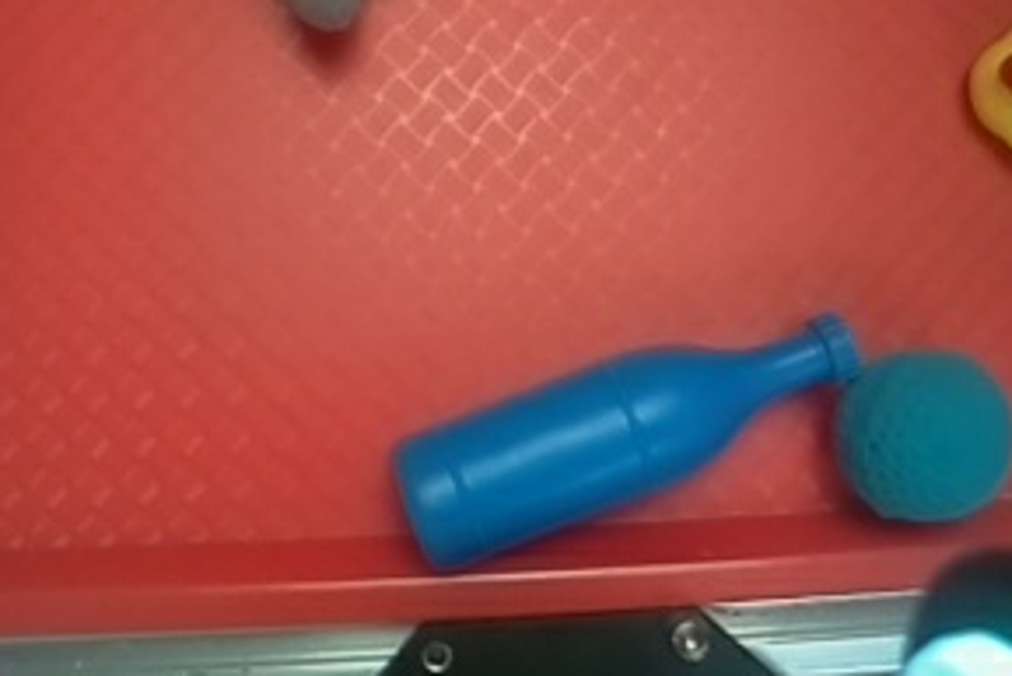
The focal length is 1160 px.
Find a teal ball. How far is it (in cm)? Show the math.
Location: (929, 436)
Edge pixels: (927, 352), (927, 523)
Apparent span = 523 − 352 = 171 px
Physical span ≈ 4.0 cm
Depth = focal length × physical span ÷ apparent span = 1160 × 4.0 ÷ 171 = 27.1 cm
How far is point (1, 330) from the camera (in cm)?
29.0
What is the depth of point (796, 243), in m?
0.294
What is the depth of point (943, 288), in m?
0.294
